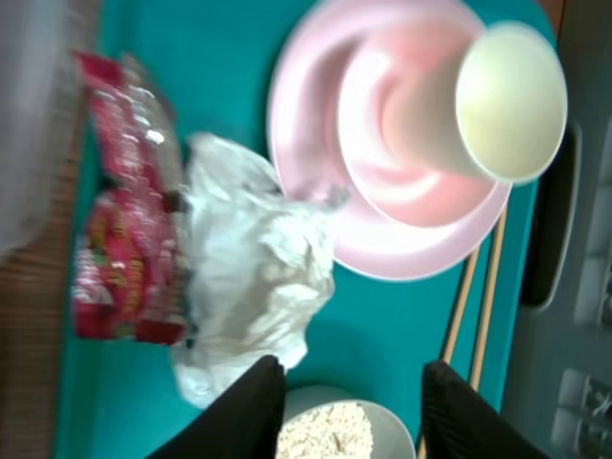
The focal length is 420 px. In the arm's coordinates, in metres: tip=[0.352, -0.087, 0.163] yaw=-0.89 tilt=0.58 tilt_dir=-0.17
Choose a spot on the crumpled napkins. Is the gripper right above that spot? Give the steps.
Crumpled napkins: pixel (258, 276)
Going straight down, the gripper lands at: (240, 276)
Gap right in the image ≈ 0.009 m
Gap up in the image ≈ -0.001 m
Image right, in the arm's axes = (cos(yaw), sin(yaw)) = (cos(-0.89), sin(-0.89)) = (0.629, -0.777)
Image up, in the arm's axes = (-sin(yaw), cos(yaw)) = (0.777, 0.629)
Move = gap right × image right + gap up × image up = 0.009 × (0.629, -0.777) + (-0.001) × (0.777, 0.629) = (0.005, -0.008) m
New position = tip + move = (0.352, -0.087) + (0.005, -0.008) = (0.357, -0.095) m
Length of the move = √(0.005² + (-0.008)²) = 0.009 m
Lined up (within 0.02 m)? 0.009 < 0.02, so yes
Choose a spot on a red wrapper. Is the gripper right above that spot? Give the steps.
Red wrapper: pixel (124, 255)
Going straight down, the gripper lands at: (240, 276)
Gap right in the image ≈ -0.052 m
Gap up in the image ≈ 0.011 m
Image right, in the arm's axes = (cos(yaw), sin(yaw)) = (cos(-0.89), sin(-0.89)) = (0.629, -0.777)
Image up, in the arm's axes = (-sin(yaw), cos(yaw)) = (0.777, 0.629)
Move = gap right × image right + gap up × image up = -0.052 × (0.629, -0.777) + 0.011 × (0.777, 0.629) = (-0.024, 0.047) m
New position = tip + move = (0.352, -0.087) + (-0.024, 0.047) = (0.328, -0.040) m
Length of the move = √((-0.024)² + 0.047²) = 0.053 m
Lined up (within 0.02 m)? 0.053 ≥ 0.02, so no
